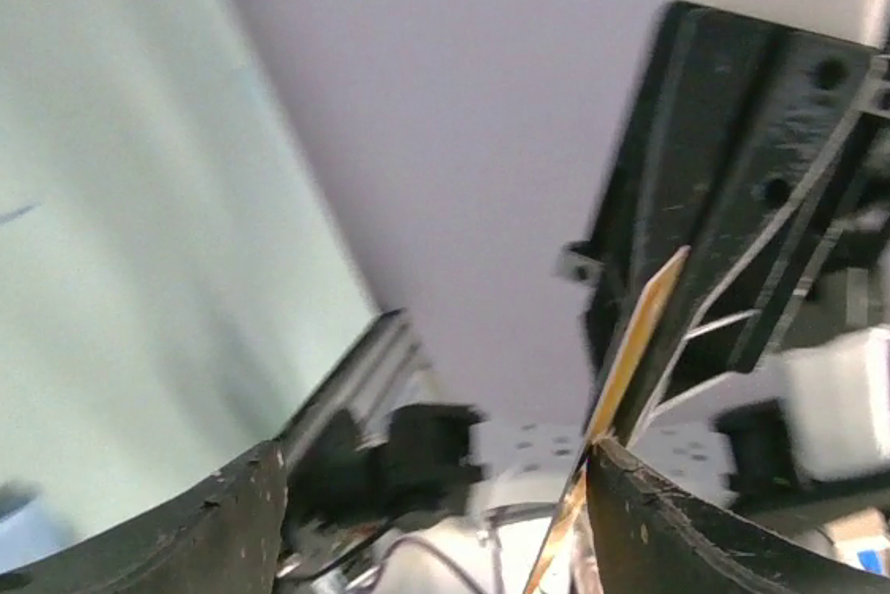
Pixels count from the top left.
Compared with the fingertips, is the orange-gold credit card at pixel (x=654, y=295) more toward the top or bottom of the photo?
Top.
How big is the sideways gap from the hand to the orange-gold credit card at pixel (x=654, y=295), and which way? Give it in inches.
Right by 2.1in.
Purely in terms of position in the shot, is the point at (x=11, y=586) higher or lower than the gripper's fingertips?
Lower.
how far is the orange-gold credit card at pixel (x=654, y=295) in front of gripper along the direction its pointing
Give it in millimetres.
39mm.
